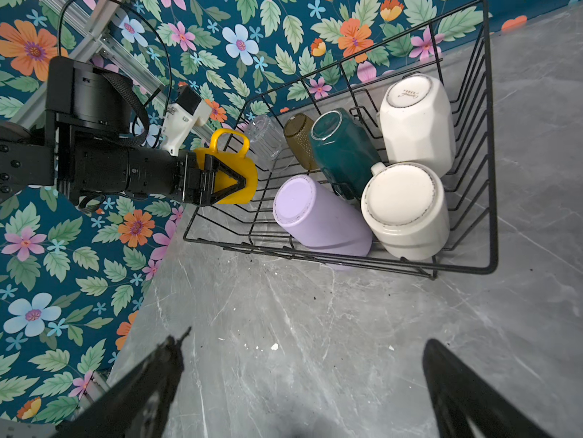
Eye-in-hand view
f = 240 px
> Sweeping a sheet leftward across the whole view, which ends up covered last: the white mug seen at (414, 110) or the yellow mug seen at (242, 165)? Answer in JSON.
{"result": "the yellow mug"}
> If I put my fingers on the left side of the yellow mug seen at (242, 165), from the camera's view, are they between the yellow mug seen at (242, 165) and the white mug seen at (414, 110)? Answer in JSON.
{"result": "no"}
> In the OpenGL convention, where the camera looks down the negative z axis, which object has the more negative z value, the white mug seen at (414, 110) or the yellow mug seen at (242, 165)? Answer in JSON.
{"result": "the yellow mug"}
> If both were the same real size, which would look smaller in the photo: the lilac tumbler or the yellow mug seen at (242, 165)? Answer in JSON.
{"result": "the yellow mug"}
> In OpenGL-style texture coordinates with v = 0 at the bottom of the image, which has the smaller v, the lilac tumbler or the white mug seen at (414, 110)? Answer in JSON.
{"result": "the lilac tumbler"}
